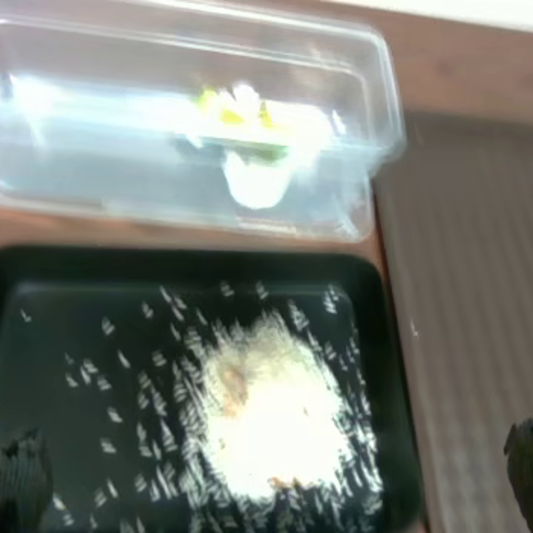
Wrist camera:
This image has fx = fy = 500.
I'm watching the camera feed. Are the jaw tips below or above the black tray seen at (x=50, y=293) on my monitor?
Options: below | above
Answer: below
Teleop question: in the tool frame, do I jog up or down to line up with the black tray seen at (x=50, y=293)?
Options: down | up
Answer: down
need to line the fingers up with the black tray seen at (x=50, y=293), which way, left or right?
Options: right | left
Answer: left
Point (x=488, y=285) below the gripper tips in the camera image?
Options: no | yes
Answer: no
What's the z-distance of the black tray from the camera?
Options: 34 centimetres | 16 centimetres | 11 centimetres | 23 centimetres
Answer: 34 centimetres
